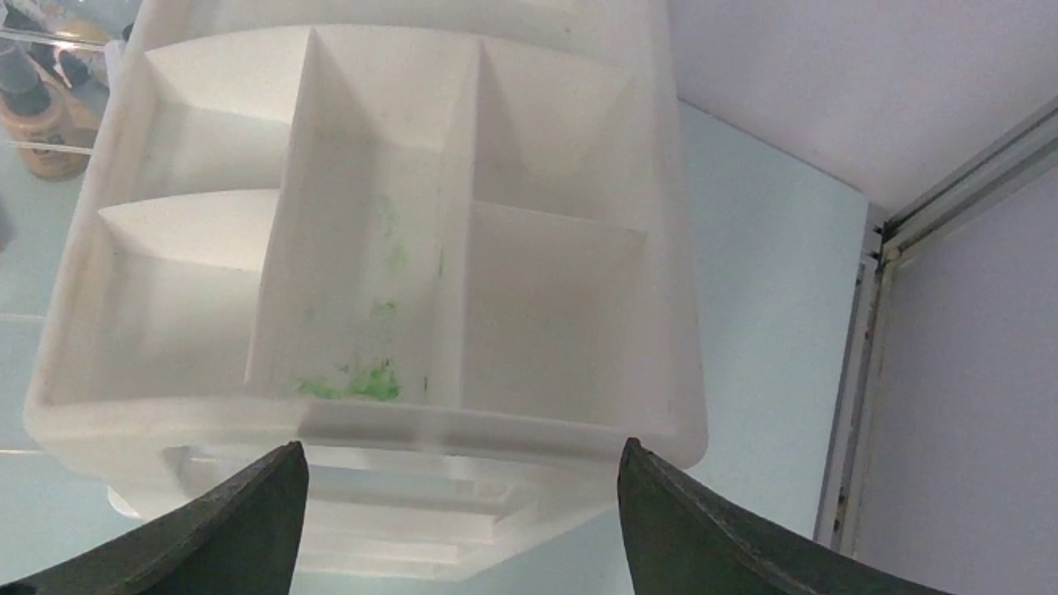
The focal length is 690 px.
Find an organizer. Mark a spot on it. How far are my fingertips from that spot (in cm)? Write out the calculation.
Where the fingertips would meet: pixel (460, 460), depth ≈ 14.9 cm
Organizer: pixel (183, 412), depth ≈ 15.8 cm
Ahead = object depth − fingertip depth = 15.8 − 14.9 = 0.9 cm
Right of the fingertips ≈ -6.4 cm
Down from the fingertips ≈ -1.0 cm
Distance = √(ahead² + right² + down²) = √(0.9² + (-6.4)² + (-1.0)²) = 6.5 cm
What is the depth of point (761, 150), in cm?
59.6
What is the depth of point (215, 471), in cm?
20.3
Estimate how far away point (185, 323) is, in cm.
20.5
